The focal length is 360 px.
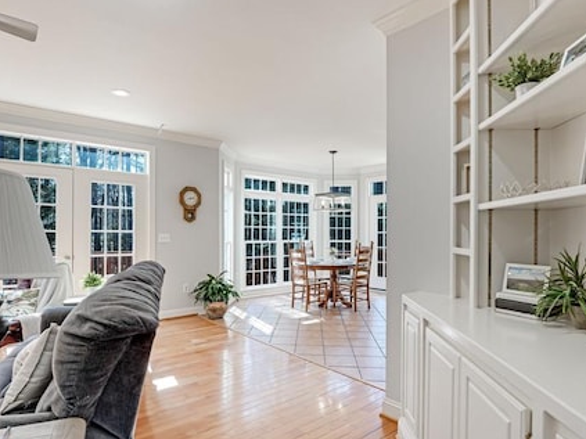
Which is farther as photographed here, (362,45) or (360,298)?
(360,298)

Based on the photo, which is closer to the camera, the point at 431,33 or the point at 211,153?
the point at 431,33

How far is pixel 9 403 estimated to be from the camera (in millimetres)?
1210

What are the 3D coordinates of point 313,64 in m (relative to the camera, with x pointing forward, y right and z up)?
(3.10, 0.16, 1.28)

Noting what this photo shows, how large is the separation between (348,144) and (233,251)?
8.97 feet

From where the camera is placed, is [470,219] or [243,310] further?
[243,310]

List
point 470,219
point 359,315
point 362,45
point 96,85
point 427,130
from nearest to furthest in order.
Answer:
point 470,219
point 427,130
point 362,45
point 96,85
point 359,315

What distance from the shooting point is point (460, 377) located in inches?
52.7

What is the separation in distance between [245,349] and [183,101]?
273cm

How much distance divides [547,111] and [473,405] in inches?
48.0

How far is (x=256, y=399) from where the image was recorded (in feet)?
8.55

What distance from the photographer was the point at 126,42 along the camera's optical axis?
105 inches

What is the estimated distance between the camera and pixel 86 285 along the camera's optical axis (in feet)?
12.1

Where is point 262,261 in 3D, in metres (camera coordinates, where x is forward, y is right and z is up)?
(7.09, -0.62, -0.84)

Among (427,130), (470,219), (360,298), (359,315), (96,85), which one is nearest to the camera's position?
(470,219)

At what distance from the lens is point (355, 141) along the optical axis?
5.79 m

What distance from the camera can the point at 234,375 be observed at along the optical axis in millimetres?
3030

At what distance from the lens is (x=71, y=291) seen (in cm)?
345

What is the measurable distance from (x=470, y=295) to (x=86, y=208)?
4.38 meters

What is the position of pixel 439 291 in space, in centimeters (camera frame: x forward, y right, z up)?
(221, 88, -44)

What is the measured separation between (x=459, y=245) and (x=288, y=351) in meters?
2.26

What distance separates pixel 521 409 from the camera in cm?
96

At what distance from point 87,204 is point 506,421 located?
15.5 feet
